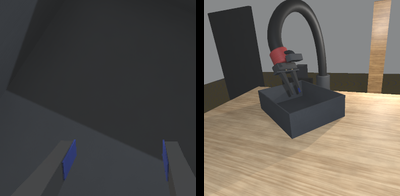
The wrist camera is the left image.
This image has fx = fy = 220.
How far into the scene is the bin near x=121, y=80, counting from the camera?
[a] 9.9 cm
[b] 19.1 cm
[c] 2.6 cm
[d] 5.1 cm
b
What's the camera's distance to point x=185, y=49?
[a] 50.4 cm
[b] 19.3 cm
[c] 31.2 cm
b
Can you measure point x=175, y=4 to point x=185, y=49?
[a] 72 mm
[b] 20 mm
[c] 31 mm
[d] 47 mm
d
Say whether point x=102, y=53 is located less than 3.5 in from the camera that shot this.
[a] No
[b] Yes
a
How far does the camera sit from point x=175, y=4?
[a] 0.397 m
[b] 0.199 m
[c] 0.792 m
b
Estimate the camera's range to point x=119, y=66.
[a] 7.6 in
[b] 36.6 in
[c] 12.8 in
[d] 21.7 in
a
